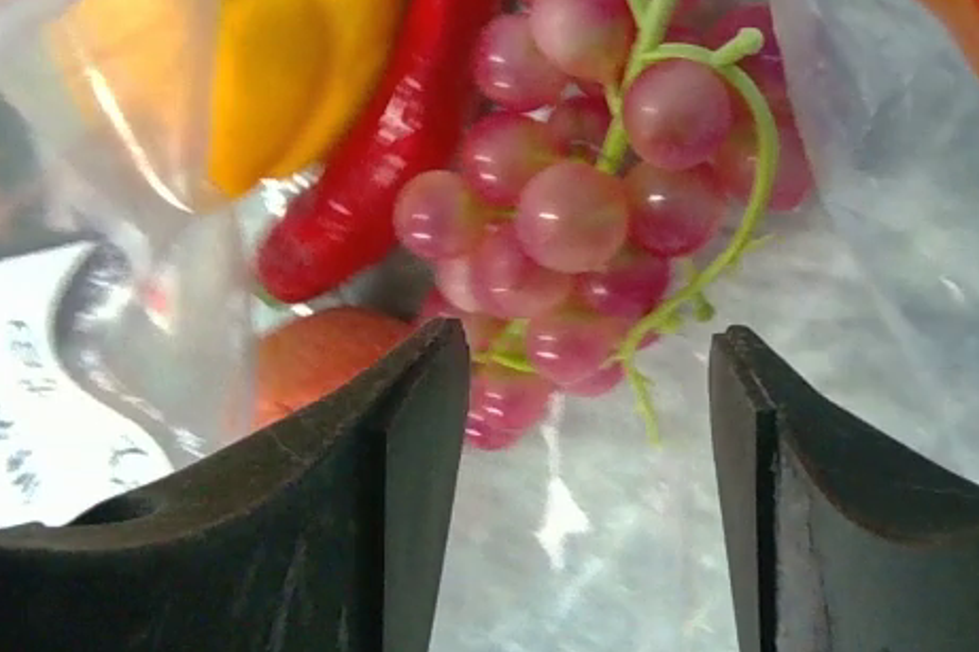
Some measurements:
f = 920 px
Does the extended centerline of the gripper come within 0.04 metres of the pepper at (328,236)? Return a boolean.
False
